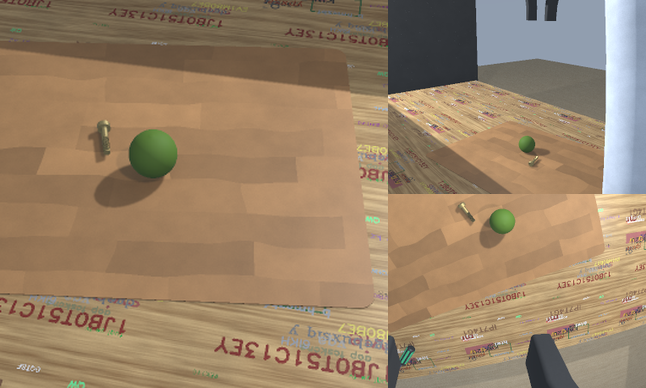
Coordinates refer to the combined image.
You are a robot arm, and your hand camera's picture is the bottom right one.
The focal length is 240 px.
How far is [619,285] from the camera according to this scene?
0.491 m

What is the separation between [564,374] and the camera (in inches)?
3.46

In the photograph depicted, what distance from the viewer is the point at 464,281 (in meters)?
0.422

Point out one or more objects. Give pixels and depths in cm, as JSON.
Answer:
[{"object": "ball", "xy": [502, 221], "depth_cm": 34.3}, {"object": "screwdriver", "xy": [407, 355], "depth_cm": 46.3}, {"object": "bolt", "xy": [466, 211], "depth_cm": 35.4}]

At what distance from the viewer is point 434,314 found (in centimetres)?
44.5

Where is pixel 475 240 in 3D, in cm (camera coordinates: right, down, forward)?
(-6.7, -8.4, 38.9)

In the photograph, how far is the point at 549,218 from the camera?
15.50 inches

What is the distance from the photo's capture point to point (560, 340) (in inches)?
21.18

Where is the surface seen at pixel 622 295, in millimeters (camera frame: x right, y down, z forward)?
(237, 7, 507)

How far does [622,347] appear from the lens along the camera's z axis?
1714mm

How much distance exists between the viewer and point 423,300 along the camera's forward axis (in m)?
0.426
